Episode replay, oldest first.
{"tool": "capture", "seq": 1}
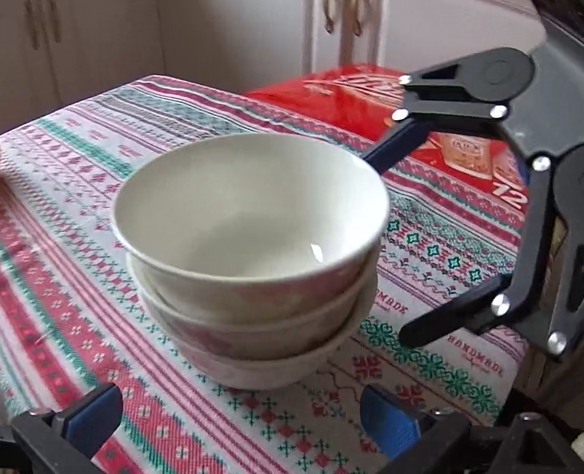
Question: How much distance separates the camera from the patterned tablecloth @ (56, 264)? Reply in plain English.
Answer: It's about 9.9 inches away.

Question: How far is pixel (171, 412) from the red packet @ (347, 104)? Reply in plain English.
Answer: Approximately 18.1 inches.

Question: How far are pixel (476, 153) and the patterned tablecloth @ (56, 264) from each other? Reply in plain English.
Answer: My estimate is 18.4 inches.

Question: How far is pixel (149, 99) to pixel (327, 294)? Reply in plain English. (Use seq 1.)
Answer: 18.5 inches or so.

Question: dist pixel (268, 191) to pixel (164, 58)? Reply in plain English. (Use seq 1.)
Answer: Approximately 47.7 inches.

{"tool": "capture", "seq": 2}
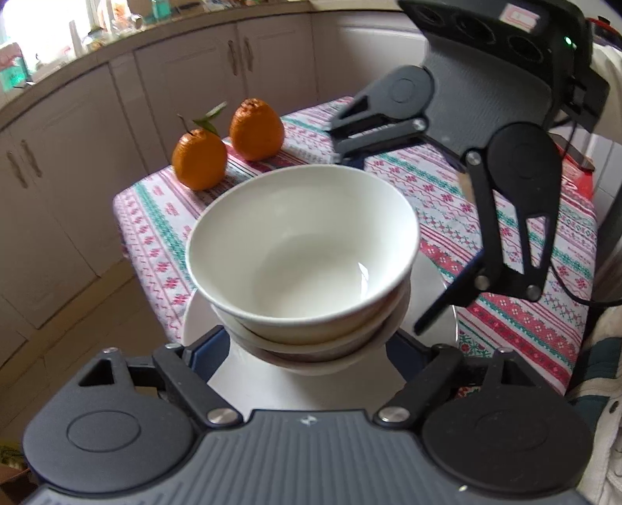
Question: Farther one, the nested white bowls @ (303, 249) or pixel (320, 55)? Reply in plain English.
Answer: Pixel (320, 55) is further away.

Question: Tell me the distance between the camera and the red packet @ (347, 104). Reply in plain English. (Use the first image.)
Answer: 20.9 inches from the camera.

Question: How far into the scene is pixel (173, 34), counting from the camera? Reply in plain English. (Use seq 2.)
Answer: Looks like 25.9 inches.

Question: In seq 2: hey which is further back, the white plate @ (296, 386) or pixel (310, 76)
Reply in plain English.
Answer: Pixel (310, 76) sits farther back.

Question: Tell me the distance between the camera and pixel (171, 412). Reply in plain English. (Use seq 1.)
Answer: About 7.0 inches.

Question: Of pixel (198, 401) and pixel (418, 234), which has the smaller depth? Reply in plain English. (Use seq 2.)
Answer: Pixel (198, 401) is the nearer one.

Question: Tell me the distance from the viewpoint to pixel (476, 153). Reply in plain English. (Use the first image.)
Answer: Estimated at 18.4 inches.

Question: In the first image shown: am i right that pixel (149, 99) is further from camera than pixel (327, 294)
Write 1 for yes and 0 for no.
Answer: 1

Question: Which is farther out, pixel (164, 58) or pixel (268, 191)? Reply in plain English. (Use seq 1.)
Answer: The farther one is pixel (164, 58).

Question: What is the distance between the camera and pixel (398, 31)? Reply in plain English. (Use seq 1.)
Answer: 29.5 inches.

